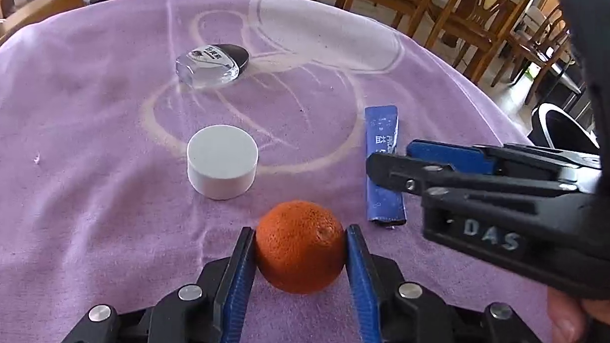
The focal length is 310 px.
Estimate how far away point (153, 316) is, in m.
0.064
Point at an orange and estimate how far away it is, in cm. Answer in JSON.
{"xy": [299, 247], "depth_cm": 10.6}
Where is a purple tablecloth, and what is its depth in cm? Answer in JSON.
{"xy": [59, 176], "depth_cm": 12.7}
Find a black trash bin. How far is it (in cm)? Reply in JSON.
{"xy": [557, 126], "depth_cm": 33.8}
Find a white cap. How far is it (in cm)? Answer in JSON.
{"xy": [222, 168], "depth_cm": 14.1}
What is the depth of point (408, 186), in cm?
14.2
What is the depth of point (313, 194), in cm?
16.3
